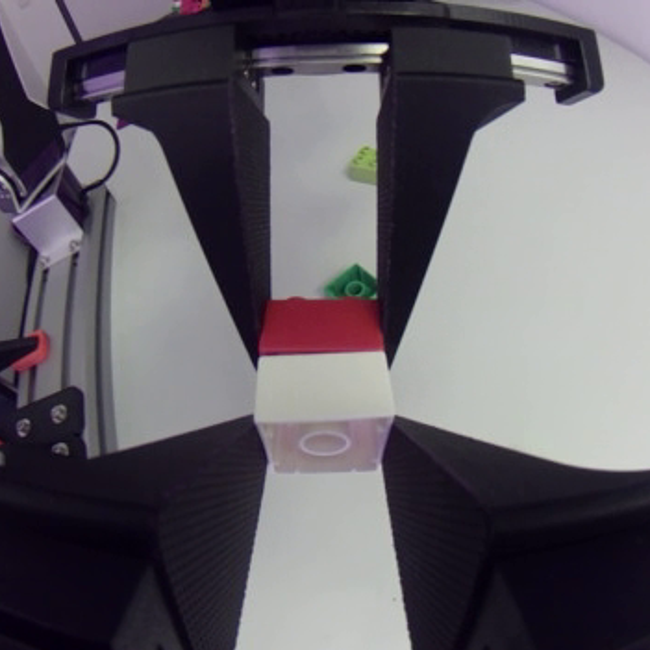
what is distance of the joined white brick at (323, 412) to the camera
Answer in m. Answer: Roughly 0.102 m
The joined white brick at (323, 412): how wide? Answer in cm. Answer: Roughly 3.4 cm
